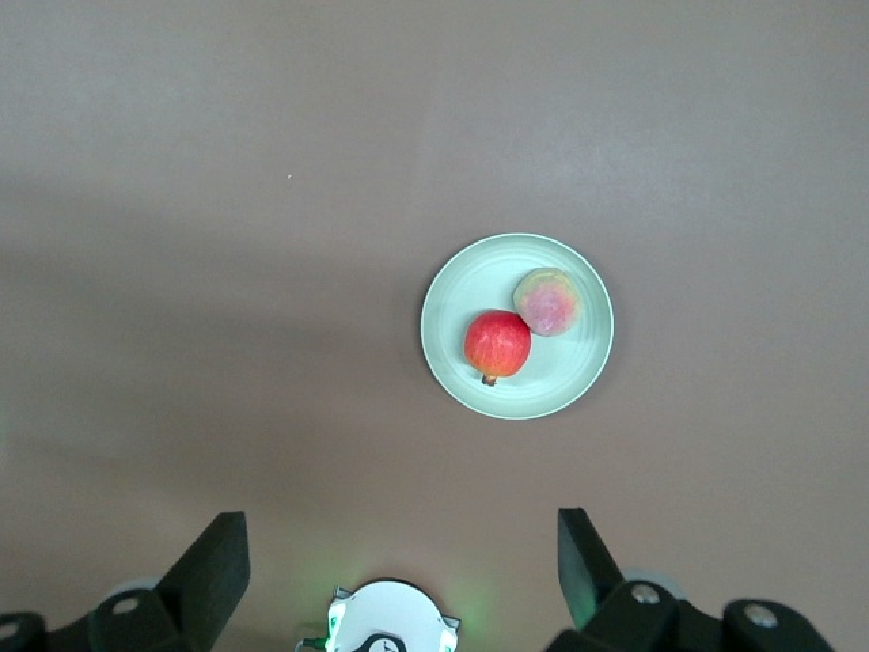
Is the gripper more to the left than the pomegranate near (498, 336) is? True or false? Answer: true
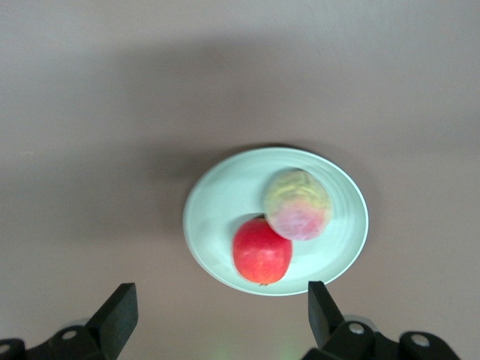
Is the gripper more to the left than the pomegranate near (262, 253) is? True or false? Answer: true
